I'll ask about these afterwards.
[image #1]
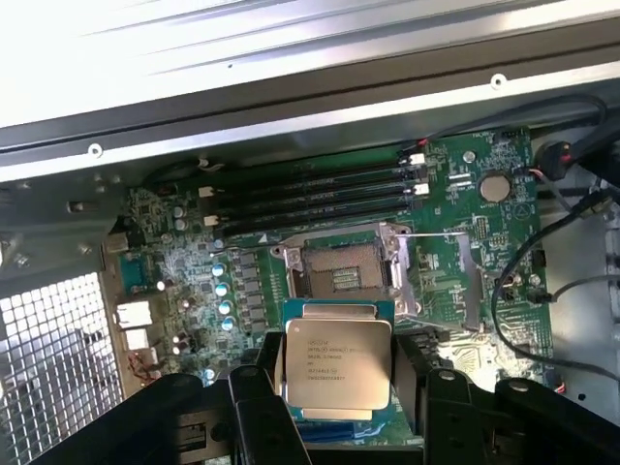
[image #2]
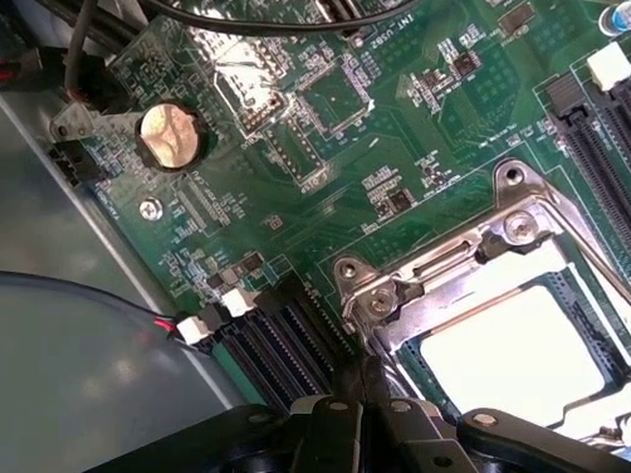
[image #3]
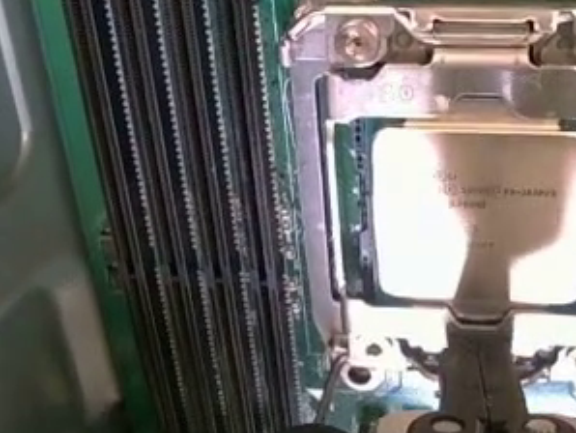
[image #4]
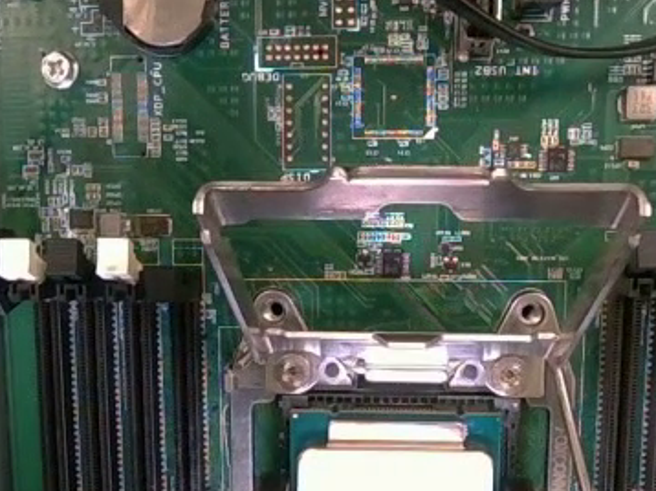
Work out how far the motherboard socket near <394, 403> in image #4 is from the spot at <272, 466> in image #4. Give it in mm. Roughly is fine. 32
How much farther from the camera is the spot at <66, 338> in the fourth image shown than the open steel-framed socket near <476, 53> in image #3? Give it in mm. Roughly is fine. 26
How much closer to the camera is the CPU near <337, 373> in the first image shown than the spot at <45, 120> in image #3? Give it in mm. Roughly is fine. 32
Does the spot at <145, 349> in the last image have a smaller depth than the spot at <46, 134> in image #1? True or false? false
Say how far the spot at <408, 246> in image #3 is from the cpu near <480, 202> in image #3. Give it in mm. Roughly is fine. 18
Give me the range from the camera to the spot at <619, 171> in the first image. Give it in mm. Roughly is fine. 259
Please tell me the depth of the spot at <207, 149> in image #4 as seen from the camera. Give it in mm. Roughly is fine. 162
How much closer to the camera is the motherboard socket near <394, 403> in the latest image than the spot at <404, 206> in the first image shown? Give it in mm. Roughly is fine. 119
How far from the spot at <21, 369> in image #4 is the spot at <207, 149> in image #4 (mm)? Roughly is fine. 67
